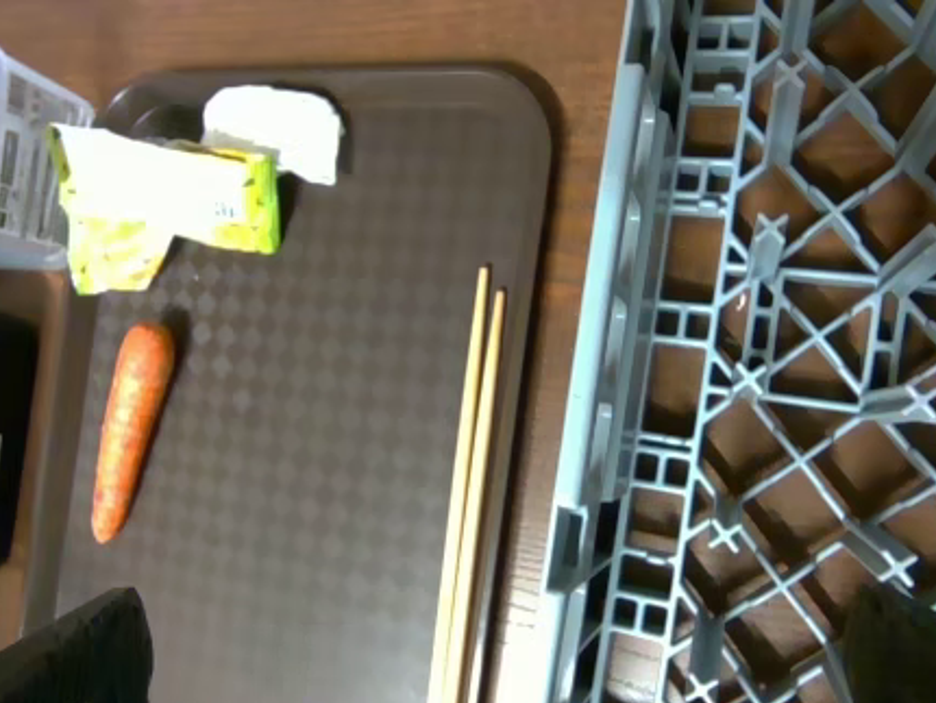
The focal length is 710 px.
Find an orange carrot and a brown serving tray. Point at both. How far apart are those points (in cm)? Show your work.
Orange carrot: pixel (146, 349), depth ≈ 39.8 cm
Brown serving tray: pixel (277, 551), depth ≈ 39.4 cm
Offset in the image plane ≈ 13.6 cm
Depth offset = 39.8 - 39.4 = 0.4 cm
Total distance = √(offset in the image plane² + depth offset²) = √(13.6² + 0.4²) = 13.6 cm
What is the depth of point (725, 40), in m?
0.323
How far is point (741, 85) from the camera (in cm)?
32.5
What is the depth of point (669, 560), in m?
0.320
